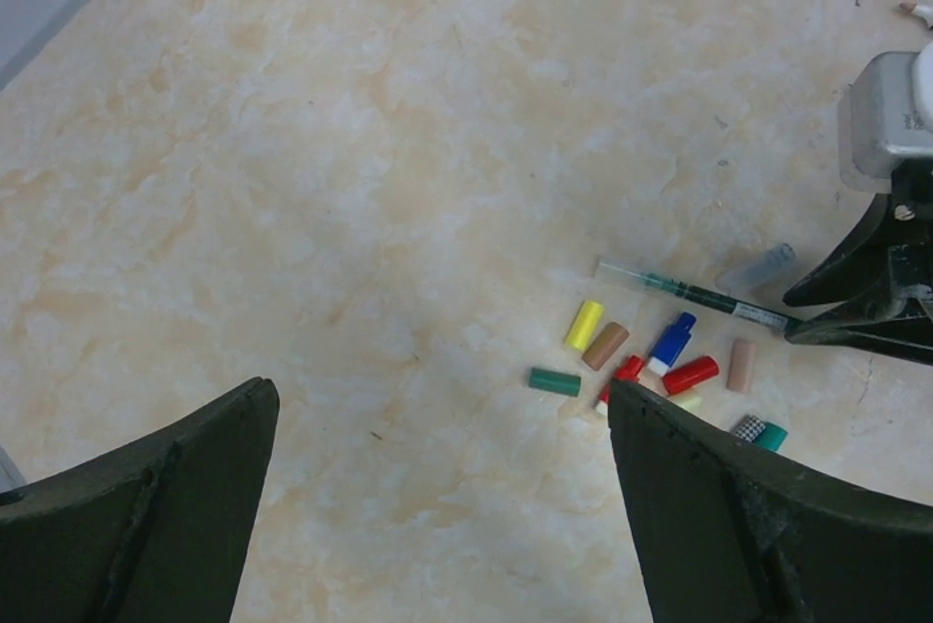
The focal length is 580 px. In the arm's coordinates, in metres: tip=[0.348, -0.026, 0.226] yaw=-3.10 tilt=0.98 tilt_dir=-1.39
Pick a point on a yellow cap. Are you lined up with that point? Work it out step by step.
Yellow cap: at (581, 332)
Going straight down, the gripper lands at: (508, 385)
Offset right in the image: about 0.045 m
Offset up in the image: about 0.032 m
Image right, in the arm's axes = (cos(yaw), sin(yaw)) = (cos(-3.10), sin(-3.10)) = (-0.999, -0.042)
Image up, in the arm's axes = (-sin(yaw), cos(yaw)) = (0.042, -0.999)
Move = offset right * image right + offset up * image up = 0.045 * (-0.999, -0.042) + 0.032 * (0.042, -0.999) = (-0.044, -0.034) m
New position = tip + move = (0.348, -0.026) + (-0.044, -0.034) = (0.304, -0.060) m
Length of the move = sqrt((-0.044)^2 + (-0.034)^2) = 0.056 m
Lined up (within 0.02 m)? 0.056 >= 0.02, so no
